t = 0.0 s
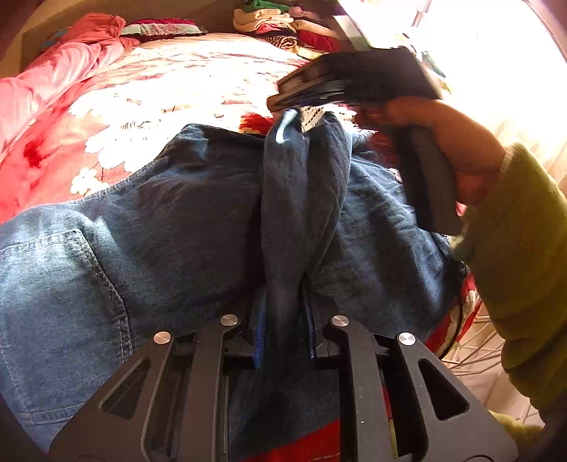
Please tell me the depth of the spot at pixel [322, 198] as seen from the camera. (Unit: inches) 5.5
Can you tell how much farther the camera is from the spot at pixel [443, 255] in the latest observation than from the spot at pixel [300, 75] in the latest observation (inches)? 1.9
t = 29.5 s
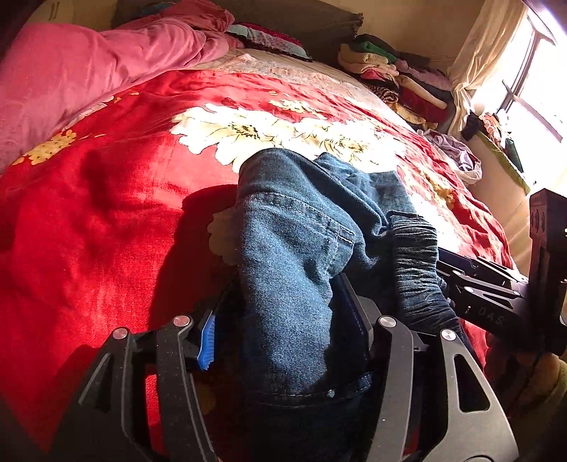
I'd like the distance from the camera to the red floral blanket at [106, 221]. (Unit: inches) 4.5
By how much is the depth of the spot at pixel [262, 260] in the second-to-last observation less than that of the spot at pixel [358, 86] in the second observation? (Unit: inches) 31.6
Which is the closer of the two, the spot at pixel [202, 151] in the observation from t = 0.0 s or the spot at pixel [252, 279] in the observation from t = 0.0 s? spot at pixel [252, 279] in the observation from t = 0.0 s
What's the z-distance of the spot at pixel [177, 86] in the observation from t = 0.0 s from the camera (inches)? 10.1
